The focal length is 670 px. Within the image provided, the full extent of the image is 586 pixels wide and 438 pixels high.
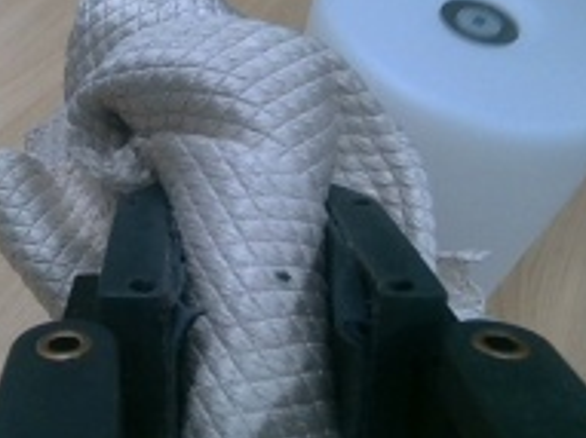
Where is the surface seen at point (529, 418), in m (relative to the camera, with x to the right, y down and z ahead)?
(0.020, 0.017, 0.063)

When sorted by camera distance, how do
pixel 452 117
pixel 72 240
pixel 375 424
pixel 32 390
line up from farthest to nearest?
pixel 452 117 > pixel 72 240 > pixel 375 424 > pixel 32 390

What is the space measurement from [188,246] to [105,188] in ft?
0.08

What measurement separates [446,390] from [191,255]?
3.6 cm

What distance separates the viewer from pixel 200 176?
0.09 meters

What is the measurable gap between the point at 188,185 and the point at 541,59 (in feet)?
0.36

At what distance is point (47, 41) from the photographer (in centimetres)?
31.2

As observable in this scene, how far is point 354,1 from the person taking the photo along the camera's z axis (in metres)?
0.17

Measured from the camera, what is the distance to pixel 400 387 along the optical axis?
0.262 ft

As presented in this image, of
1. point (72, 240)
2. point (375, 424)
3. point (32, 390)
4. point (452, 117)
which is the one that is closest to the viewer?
point (32, 390)

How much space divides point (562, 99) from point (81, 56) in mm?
107

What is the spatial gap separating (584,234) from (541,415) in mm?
260

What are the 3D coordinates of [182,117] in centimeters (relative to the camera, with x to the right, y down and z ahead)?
(-1.6, -1.5, 9.4)

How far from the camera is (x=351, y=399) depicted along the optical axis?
0.270ft

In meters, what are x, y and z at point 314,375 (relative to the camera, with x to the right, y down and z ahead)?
(0.002, 0.020, 0.086)

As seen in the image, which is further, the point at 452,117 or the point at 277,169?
the point at 452,117

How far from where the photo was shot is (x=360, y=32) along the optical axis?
16.1cm

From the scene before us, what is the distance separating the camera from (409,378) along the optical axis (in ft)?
0.26

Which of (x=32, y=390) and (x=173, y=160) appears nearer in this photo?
(x=32, y=390)

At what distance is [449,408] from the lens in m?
0.07

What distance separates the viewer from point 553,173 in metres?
0.16

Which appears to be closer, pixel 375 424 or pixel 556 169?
pixel 375 424

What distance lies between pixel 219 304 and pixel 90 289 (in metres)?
0.02
